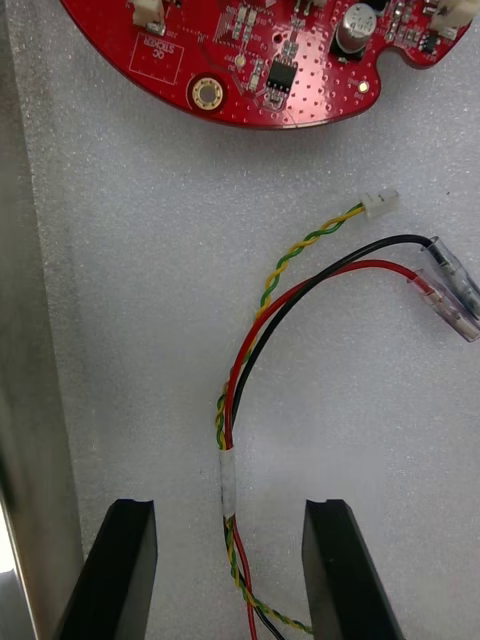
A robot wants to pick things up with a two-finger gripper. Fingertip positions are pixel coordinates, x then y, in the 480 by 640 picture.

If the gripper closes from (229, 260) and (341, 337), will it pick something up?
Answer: Yes

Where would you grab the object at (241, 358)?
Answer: [[222, 299], [313, 340]]

